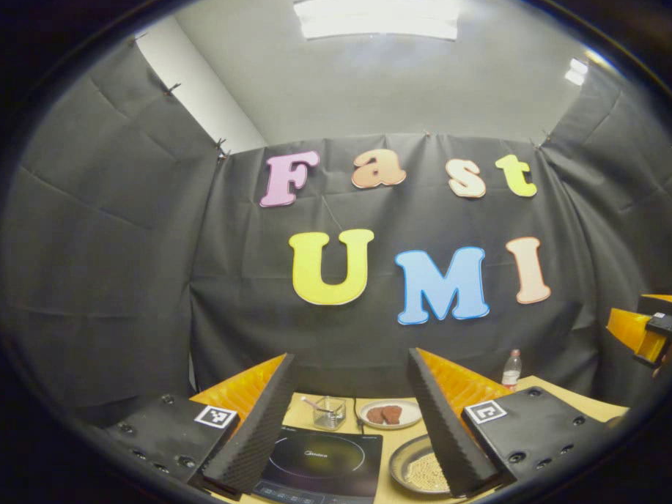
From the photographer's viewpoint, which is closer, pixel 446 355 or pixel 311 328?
pixel 446 355

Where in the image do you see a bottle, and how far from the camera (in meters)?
(511, 368), 0.517 meters

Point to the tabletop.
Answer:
[395,433]

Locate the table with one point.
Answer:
[565,391]

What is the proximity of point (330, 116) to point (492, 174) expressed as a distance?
213.4 cm

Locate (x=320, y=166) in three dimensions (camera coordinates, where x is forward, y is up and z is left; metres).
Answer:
(1.141, 0.502, 0.082)

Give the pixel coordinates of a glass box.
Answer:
[328,411]

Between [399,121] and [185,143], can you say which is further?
[399,121]

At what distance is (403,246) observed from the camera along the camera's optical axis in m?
0.917

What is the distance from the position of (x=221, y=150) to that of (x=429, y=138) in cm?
134.0

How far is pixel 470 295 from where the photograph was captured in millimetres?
779

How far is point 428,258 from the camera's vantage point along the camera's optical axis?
2.875 ft

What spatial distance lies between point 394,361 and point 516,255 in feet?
2.299

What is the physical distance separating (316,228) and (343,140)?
2.083ft

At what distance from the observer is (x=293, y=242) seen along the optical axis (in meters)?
1.005

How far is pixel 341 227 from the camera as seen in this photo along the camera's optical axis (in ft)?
3.256

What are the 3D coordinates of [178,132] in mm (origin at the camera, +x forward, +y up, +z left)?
(899, 736, 866)

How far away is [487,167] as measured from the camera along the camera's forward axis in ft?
3.135

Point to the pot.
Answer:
(417, 469)

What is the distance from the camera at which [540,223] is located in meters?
0.776

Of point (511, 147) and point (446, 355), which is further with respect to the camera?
point (511, 147)

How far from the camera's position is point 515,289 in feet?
2.371

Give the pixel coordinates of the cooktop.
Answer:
[322, 461]
